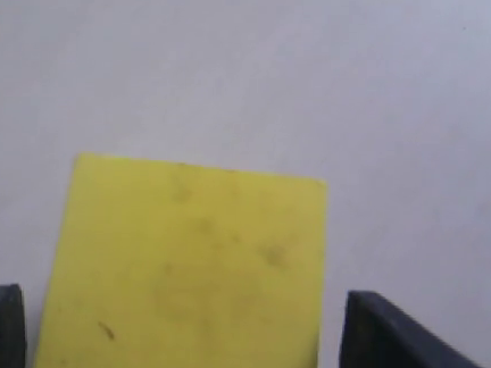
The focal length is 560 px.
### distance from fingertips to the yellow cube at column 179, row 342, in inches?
Straight-line range from the fingertips to the yellow cube at column 179, row 342: 0.2 inches.

